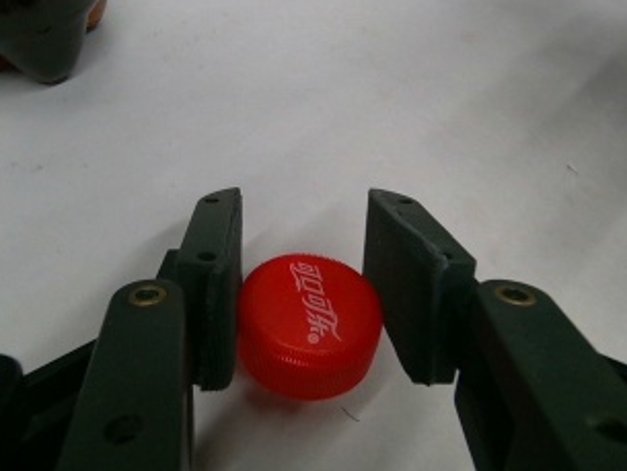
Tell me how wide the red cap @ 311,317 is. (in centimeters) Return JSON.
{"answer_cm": 2.6}

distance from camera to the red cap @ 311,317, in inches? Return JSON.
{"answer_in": 3.1}

